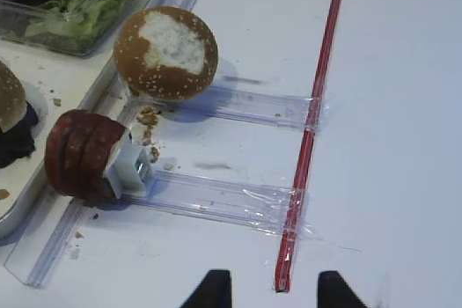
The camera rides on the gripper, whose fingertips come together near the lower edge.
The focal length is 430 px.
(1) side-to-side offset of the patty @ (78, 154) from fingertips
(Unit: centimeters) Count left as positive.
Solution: 13.2
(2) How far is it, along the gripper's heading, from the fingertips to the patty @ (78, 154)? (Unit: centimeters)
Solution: 18.3
